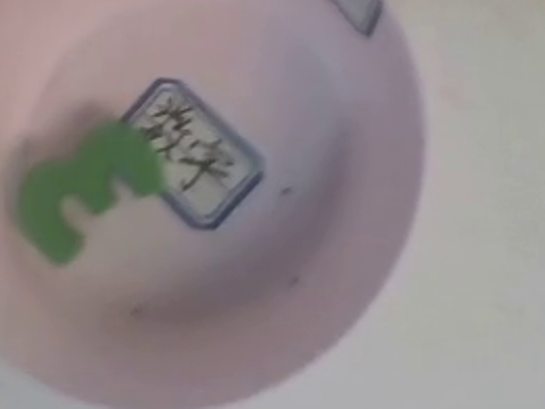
Q: How far is the surface at (x=172, y=382) from me, looking through this camera? Give it in cm. No need to be exact. Just the number.
A: 30
Q: Calculate the distance from the surface at (x=103, y=38) to the surface at (x=251, y=236). Give it in cm. No need to be exact. Just the number.
A: 6
Q: Tell me how far into the scene the surface at (x=224, y=337) sits, measured from the camera. Give it in cm. No need to be exact. Just the number.
A: 32
Q: What's the distance from my viewpoint to the surface at (x=120, y=63)? Give it in cm. No need to be exact. Just the number.
A: 33
